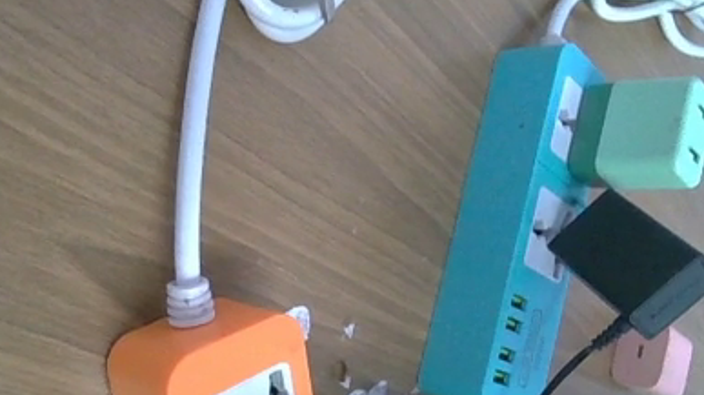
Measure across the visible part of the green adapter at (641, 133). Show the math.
True size: about 4.4 cm
Endpoints: (640, 80), (643, 189)
Size in pixels = sqrt((643 - 640)^2 + (189 - 80)^2) = 109 px
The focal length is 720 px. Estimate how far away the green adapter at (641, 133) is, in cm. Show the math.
Distance = focal length * true size / size in pixels = 720 * 4.4 / 109 = 29.1 cm
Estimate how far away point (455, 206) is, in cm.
30.6
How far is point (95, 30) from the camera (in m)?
0.193
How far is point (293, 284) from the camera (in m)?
0.249
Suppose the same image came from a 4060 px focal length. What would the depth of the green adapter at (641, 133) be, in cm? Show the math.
Distance = focal length * true size / size in pixels = 4060 * 4.4 / 109 = 163.9 cm
